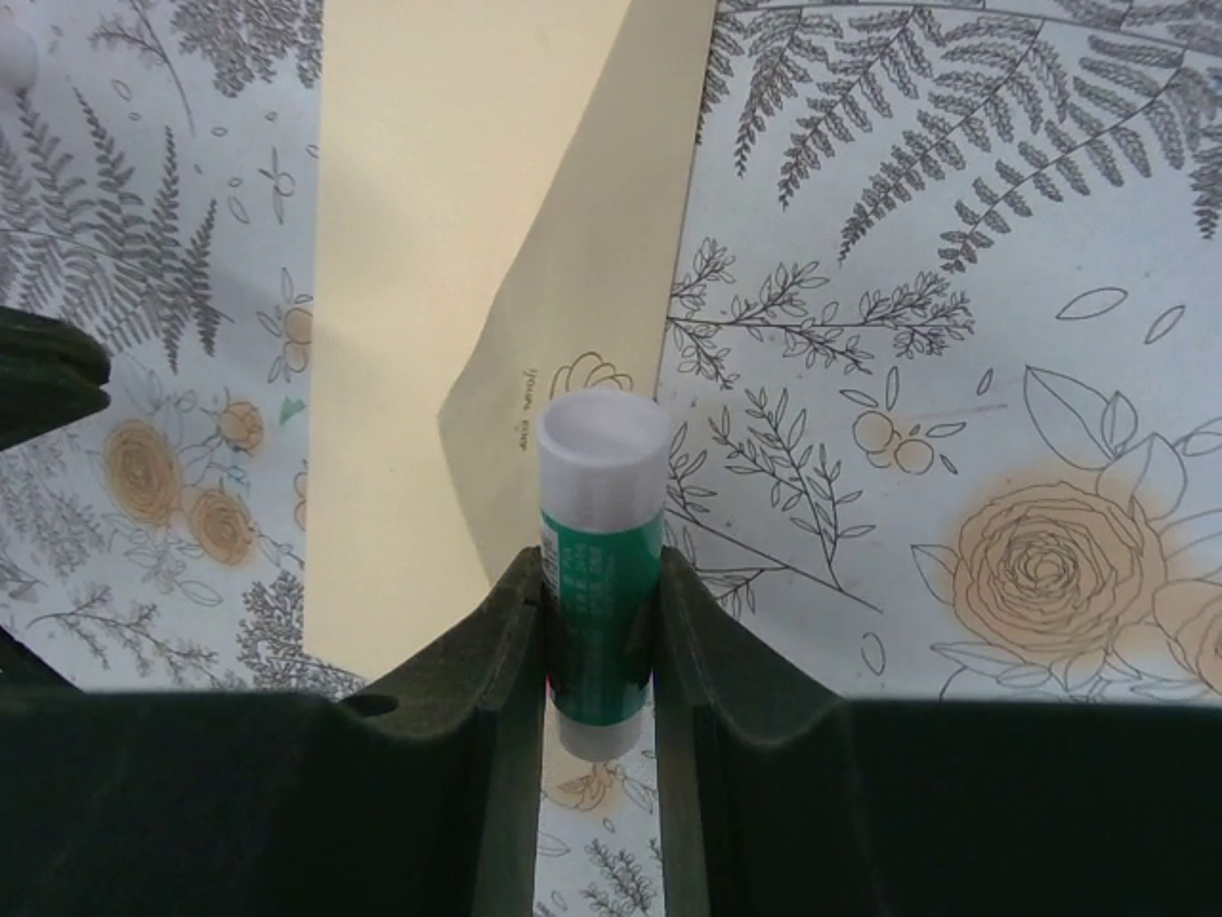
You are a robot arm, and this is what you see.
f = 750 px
the glue stick physical width:
1.7 centimeters
the small white cap at pixel <592, 744> or the glue stick in front:
the glue stick
the envelope at pixel <455, 100> camera depth:
19.5 centimeters
